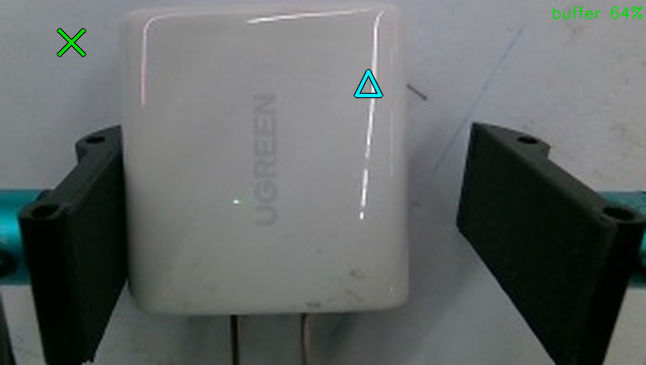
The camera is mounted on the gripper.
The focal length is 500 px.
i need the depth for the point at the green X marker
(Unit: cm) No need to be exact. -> 10 centimeters.
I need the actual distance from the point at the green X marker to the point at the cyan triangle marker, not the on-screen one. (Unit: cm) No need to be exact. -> 6 centimeters.
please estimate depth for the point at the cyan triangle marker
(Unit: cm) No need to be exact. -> 8 centimeters.
